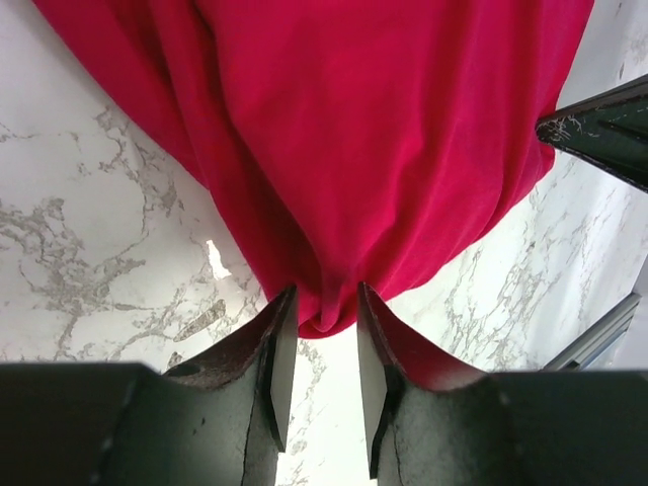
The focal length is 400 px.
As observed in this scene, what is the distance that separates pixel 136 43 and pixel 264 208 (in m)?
0.066

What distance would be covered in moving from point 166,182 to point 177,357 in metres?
0.080

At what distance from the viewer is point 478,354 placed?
1.208 ft

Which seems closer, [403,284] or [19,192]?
[19,192]

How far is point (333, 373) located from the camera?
0.813 ft

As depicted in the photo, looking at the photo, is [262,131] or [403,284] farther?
[403,284]

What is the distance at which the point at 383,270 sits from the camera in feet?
0.550

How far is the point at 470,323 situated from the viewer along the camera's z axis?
33.1cm

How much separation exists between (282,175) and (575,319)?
0.507m

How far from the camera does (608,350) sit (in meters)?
0.677

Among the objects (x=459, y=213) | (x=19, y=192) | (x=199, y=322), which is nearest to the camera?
(x=19, y=192)

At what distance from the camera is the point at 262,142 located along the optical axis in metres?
0.133

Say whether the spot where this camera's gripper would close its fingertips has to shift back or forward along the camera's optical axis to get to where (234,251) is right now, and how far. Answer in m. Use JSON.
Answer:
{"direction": "forward", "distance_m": 0.021}

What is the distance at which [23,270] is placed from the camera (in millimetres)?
127

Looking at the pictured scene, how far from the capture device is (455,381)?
0.221ft

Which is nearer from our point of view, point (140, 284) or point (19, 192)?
point (19, 192)

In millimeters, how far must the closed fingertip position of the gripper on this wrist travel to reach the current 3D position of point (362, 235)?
27

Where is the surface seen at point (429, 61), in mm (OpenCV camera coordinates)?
(40, -74, 159)

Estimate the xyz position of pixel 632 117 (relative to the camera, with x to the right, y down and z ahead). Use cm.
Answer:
(17.0, -7.1, 22.0)

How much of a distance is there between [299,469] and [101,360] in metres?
0.172

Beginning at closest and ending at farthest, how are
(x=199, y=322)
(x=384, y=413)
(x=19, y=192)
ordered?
1. (x=384, y=413)
2. (x=19, y=192)
3. (x=199, y=322)

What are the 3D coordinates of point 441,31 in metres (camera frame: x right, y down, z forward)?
(0.045, -0.085, 0.158)

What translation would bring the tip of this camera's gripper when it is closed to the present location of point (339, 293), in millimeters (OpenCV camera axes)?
(6, 1, 10)

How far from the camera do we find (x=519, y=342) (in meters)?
0.419

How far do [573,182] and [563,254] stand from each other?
8.6 centimetres

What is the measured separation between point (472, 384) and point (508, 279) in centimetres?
33.1

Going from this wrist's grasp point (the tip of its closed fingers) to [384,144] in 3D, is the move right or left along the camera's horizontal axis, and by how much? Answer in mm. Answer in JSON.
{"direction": "right", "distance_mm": 23}
